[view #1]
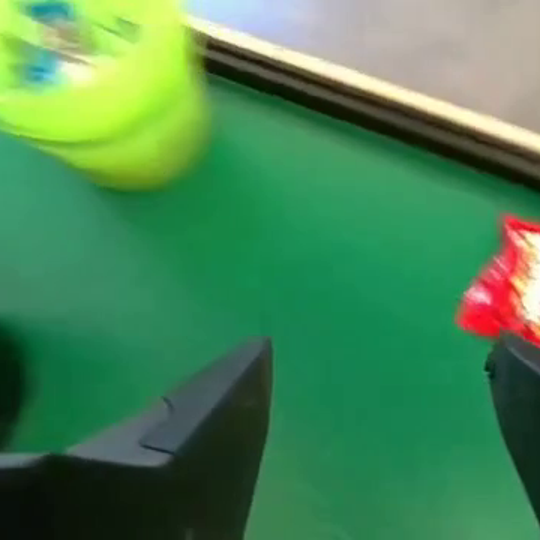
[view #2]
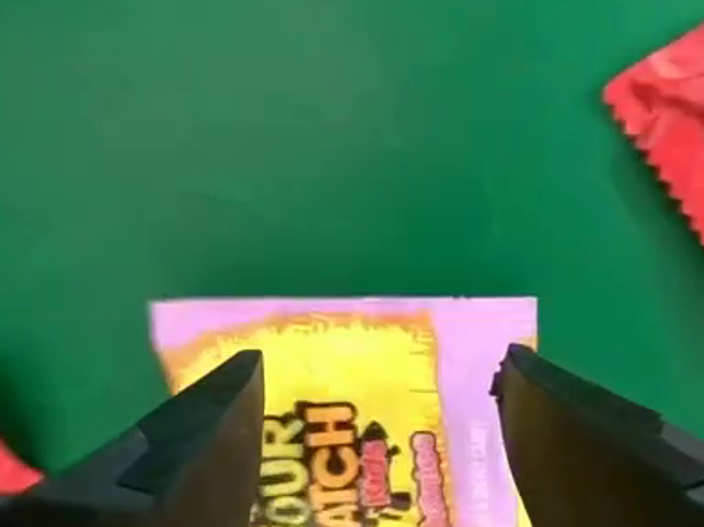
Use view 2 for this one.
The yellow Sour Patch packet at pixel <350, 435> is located 2.5 centimetres from the end effector's fingertips.
